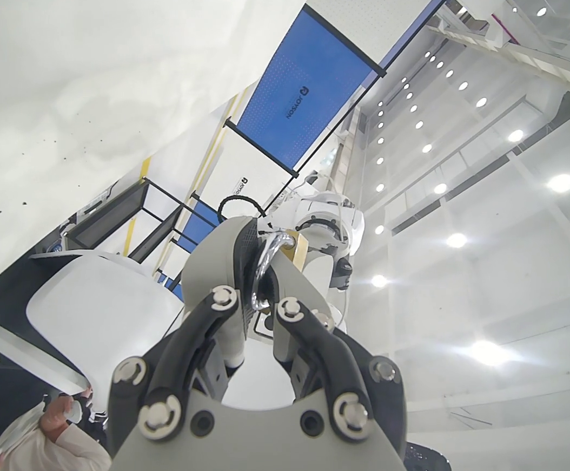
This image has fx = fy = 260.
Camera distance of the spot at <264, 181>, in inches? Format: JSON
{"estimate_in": 156.1}
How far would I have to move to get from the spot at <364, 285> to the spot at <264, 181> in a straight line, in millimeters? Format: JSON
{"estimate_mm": 7519}
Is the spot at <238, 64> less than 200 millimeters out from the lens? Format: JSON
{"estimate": false}
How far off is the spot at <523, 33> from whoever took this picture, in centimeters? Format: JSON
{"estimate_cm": 836.8}
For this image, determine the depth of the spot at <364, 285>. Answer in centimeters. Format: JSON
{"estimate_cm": 1011.8}
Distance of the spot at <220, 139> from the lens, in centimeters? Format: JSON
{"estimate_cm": 376.6}
